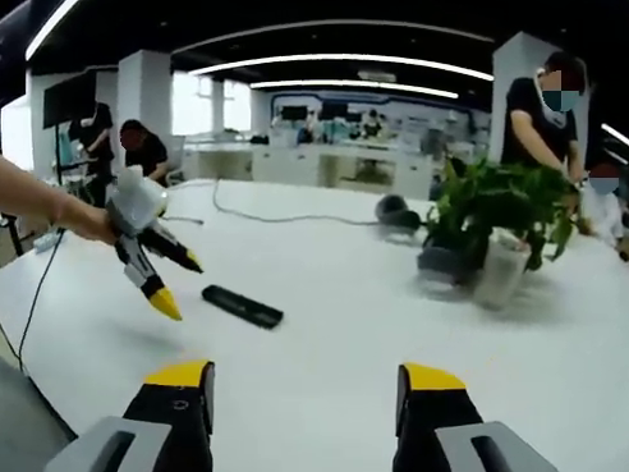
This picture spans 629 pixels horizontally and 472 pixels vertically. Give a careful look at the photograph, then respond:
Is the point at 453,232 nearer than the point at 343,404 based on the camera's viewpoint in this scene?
No

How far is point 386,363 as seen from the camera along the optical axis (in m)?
0.31

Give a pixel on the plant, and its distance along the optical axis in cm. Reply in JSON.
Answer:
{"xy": [494, 212], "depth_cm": 41.6}

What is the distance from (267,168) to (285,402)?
9.209 feet

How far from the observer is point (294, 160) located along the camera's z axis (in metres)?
2.77

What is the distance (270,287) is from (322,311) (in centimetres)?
11.0

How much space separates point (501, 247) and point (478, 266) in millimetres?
93

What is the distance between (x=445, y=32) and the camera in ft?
8.27

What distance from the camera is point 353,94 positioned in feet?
16.34

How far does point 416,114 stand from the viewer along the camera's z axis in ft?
16.28

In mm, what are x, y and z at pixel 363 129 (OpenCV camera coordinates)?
(1028, -2179, 5216)

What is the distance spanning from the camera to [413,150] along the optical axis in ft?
9.98

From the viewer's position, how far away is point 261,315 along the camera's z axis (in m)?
0.38

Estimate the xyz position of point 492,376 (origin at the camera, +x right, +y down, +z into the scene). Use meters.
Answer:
(0.245, 0.190, 0.273)

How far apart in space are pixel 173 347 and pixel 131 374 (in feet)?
0.25

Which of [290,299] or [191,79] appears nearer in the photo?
[290,299]

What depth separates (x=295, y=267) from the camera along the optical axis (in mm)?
535

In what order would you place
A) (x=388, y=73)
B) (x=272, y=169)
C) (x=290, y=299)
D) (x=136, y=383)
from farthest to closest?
(x=388, y=73) → (x=272, y=169) → (x=290, y=299) → (x=136, y=383)

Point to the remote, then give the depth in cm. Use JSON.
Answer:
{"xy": [240, 308], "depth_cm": 39.0}

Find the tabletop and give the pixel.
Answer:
(556, 352)
